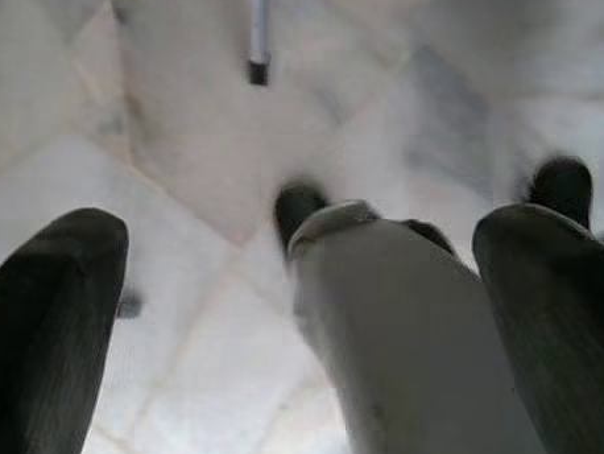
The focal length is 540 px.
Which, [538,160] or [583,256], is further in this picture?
[538,160]

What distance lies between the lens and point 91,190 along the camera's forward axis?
1.969ft

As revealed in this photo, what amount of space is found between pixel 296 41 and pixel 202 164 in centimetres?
17.8

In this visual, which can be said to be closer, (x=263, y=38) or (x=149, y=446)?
(x=263, y=38)

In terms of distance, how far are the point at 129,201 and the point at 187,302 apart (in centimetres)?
13.6

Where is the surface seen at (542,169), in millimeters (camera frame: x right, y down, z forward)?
(277, -67, 625)

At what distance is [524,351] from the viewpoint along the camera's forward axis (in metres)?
0.09

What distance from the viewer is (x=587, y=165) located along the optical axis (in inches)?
24.62

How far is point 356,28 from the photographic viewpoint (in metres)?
0.60

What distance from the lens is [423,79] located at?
610 mm

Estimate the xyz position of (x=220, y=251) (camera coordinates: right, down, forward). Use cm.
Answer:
(-9.4, 2.8, 61.1)

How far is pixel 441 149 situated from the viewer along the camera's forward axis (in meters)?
0.62

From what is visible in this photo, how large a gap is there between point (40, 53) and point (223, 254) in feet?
1.04

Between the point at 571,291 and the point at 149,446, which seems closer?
the point at 571,291

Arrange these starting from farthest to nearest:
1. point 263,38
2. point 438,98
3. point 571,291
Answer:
point 438,98, point 263,38, point 571,291

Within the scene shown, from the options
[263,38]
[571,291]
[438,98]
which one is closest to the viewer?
[571,291]

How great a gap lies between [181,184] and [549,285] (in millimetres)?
557

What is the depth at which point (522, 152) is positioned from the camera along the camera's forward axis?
62.1 centimetres

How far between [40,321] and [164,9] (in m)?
0.60

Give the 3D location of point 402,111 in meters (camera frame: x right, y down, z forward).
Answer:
(0.116, -0.133, 0.612)

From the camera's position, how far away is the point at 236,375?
61.9cm

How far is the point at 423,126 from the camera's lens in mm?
614

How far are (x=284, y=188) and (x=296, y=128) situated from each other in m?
0.07
